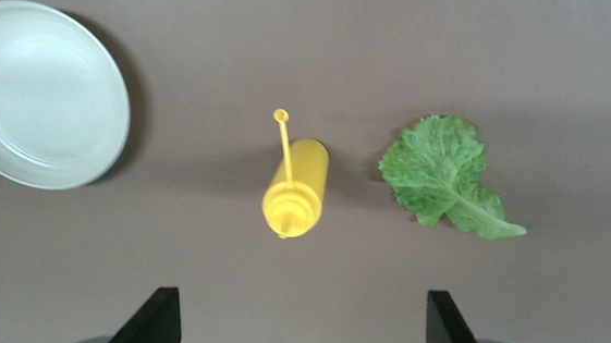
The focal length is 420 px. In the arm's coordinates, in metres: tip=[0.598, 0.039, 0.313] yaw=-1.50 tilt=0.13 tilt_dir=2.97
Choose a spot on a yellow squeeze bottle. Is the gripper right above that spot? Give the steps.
Yellow squeeze bottle: pixel (292, 201)
Spot straight below the gripper: (331, 132)
Offset right in the image ≈ -0.026 m
Offset up in the image ≈ -0.023 m
Image right, in the arm's axes = (cos(yaw), sin(yaw)) = (cos(-1.50), sin(-1.50)) = (0.071, -0.997)
Image up, in the arm's axes = (-sin(yaw), cos(yaw)) = (0.997, 0.071)
Move = offset right × image right + offset up × image up = -0.026 × (0.071, -0.997) + (-0.023) × (0.997, 0.071) = (-0.025, 0.024) m
New position = tip + move = (0.598, 0.039) + (-0.025, 0.024) = (0.573, 0.063) m
Distance to move = √((-0.025)² + 0.024²) = 0.035 m
Lined up (within 0.02 m)? 0.035 ≥ 0.02, so no
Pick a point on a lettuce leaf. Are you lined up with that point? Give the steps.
Lettuce leaf: pixel (435, 166)
Spot straight below the gripper: (331, 132)
Offset right in the image ≈ 0.111 m
Offset up in the image ≈ -0.034 m
Image right, in the arm's axes = (cos(yaw), sin(yaw)) = (cos(-1.50), sin(-1.50)) = (0.071, -0.997)
Image up, in the arm's axes = (-sin(yaw), cos(yaw)) = (0.997, 0.071)
Move = offset right × image right + offset up × image up = 0.111 × (0.071, -0.997) + (-0.034) × (0.997, 0.071) = (-0.026, -0.113) m
New position = tip + move = (0.598, 0.039) + (-0.026, -0.113) = (0.572, -0.074) m
Distance to move = √((-0.026)² + (-0.113)²) = 0.116 m
Lined up (within 0.02 m)? 0.116 ≥ 0.02, so no
